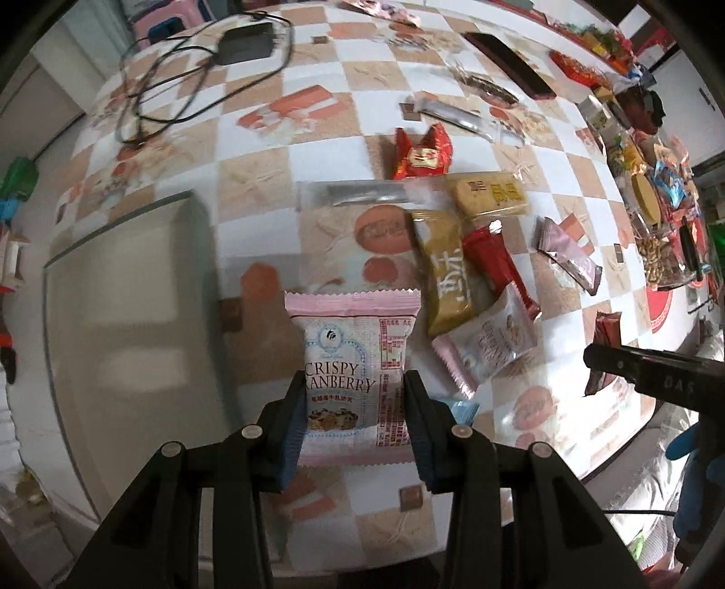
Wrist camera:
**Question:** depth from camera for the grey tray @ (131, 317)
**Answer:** 18.1 centimetres

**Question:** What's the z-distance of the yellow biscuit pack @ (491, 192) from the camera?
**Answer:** 20.1 centimetres

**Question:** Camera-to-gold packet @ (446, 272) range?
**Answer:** 19.7 centimetres

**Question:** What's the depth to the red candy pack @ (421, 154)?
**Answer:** 19.0 centimetres

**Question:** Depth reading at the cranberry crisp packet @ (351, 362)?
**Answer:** 11.0 centimetres

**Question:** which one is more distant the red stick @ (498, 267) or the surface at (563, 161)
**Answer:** The surface at (563, 161)

